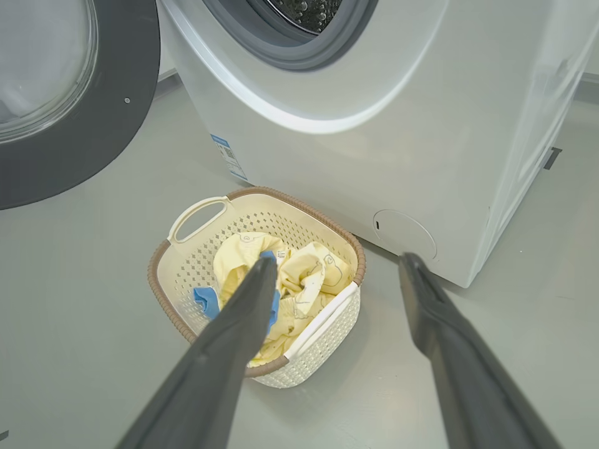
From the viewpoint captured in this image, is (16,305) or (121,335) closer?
(121,335)

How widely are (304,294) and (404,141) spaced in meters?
0.214

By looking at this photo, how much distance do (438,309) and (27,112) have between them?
54.9 cm

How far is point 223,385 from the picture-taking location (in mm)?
71

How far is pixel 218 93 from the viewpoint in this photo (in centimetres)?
54.3

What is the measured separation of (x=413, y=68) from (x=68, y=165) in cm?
50.2

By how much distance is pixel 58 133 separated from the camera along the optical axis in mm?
463

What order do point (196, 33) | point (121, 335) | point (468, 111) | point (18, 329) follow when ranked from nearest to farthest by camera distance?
point (468, 111)
point (196, 33)
point (121, 335)
point (18, 329)

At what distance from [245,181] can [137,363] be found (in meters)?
0.437

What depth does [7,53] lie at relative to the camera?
395 mm

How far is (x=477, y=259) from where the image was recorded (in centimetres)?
38.8

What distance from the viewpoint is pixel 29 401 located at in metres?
0.542

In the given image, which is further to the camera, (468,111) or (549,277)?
(549,277)

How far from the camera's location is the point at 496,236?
0.442 m

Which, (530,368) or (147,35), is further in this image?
(147,35)

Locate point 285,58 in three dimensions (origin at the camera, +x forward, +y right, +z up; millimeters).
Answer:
(401, -17, 213)

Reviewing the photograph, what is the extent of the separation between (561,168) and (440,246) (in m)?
0.411

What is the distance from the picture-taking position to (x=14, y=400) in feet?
1.806

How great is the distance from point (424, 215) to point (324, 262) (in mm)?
144

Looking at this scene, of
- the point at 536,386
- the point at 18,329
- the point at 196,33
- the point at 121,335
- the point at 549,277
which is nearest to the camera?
the point at 536,386

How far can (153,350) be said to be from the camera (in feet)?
1.782

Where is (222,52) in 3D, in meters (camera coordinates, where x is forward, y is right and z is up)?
(0.486, -0.116, 0.263)

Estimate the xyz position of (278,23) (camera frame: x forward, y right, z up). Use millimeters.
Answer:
(418, -27, 270)
